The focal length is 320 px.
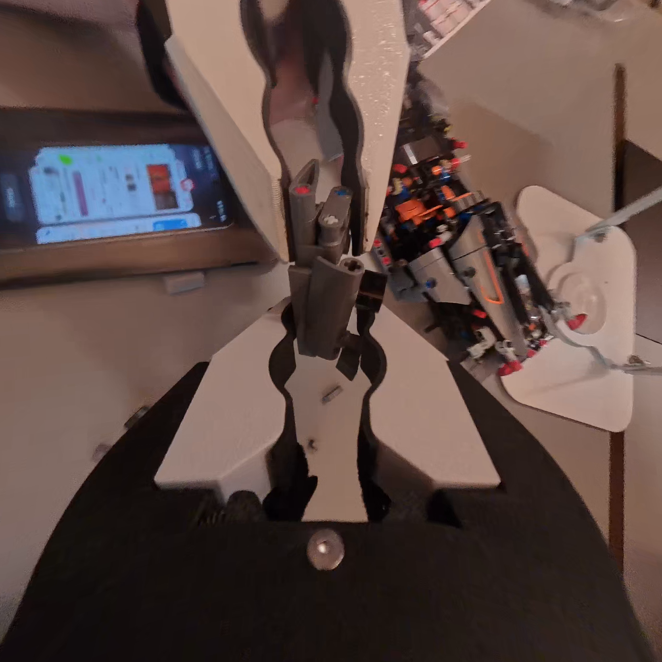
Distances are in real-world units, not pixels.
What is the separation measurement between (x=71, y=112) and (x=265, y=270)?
0.15 meters

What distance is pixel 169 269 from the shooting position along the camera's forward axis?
0.20 metres

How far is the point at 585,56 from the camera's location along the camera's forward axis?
0.40m

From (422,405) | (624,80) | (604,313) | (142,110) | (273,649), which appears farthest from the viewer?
(624,80)

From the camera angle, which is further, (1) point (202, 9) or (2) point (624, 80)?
(2) point (624, 80)

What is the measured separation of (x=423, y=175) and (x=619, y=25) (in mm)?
482

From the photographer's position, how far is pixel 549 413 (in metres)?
0.29

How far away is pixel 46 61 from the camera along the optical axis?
20.7cm

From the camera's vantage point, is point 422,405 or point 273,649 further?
point 422,405

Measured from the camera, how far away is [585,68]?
0.40m

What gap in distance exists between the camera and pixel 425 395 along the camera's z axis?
0.271 feet

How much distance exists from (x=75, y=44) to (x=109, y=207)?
12.8 centimetres

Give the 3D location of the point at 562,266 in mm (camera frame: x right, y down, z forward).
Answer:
(231, -65, 319)

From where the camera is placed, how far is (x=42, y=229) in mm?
180

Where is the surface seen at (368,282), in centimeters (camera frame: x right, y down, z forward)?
(1.4, -1.8, 11.8)

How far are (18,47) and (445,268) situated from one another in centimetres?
31.6

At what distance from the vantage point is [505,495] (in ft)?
0.20

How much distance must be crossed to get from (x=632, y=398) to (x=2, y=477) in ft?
1.66

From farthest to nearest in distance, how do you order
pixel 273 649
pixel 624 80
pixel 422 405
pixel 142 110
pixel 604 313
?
pixel 624 80 → pixel 604 313 → pixel 142 110 → pixel 422 405 → pixel 273 649

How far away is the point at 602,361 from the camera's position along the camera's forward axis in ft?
1.06

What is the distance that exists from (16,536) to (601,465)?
44.5 centimetres

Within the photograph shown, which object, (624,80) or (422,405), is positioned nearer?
(422,405)

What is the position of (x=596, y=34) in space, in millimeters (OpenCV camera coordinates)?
(351, -392, 419)
